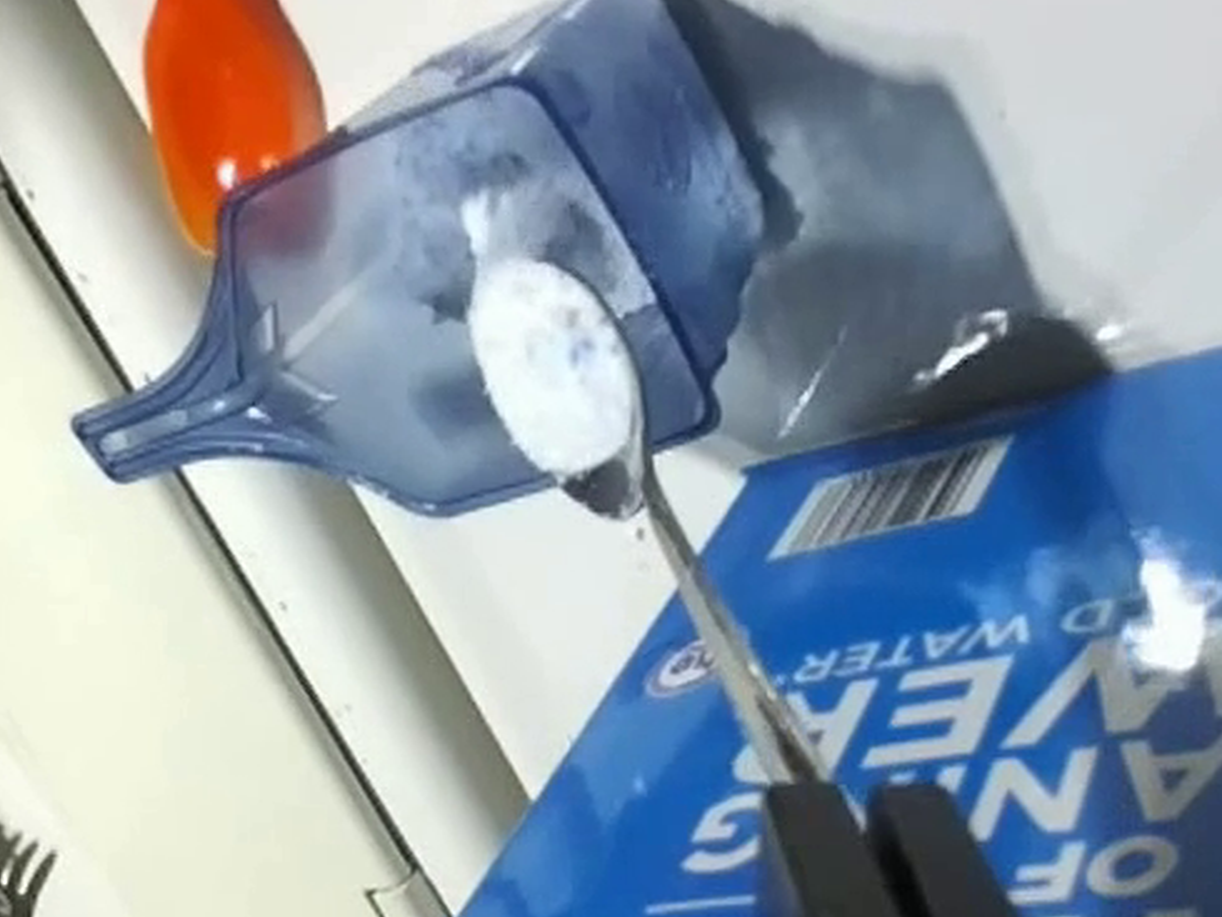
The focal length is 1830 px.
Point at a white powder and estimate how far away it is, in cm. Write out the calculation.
Location: (556, 361)
Endpoints: (472, 200), (601, 460)
Apparent span = √((601 − 472)² + (460 − 200)²) = 290 px
Real span ≈ 4.4 cm
Depth = focal length × real span / apparent span = 1830 × 4.4 / 290 = 27.8 cm
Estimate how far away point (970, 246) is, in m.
0.322
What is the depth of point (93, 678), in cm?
48.9
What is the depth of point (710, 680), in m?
0.294
